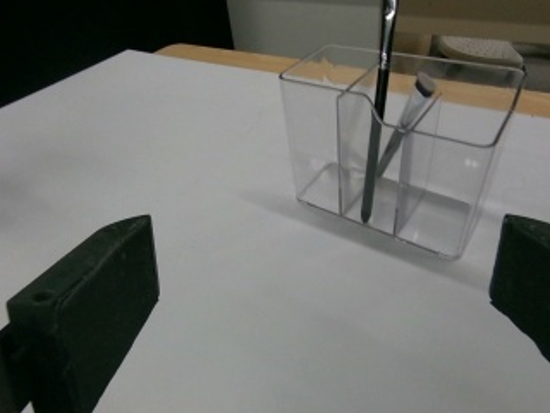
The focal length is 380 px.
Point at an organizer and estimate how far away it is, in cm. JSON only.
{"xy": [430, 184], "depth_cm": 20.9}
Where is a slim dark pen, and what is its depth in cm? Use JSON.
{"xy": [385, 33], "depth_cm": 23.1}
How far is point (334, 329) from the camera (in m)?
0.209
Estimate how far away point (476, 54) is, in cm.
162.3
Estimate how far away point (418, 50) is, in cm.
173.6
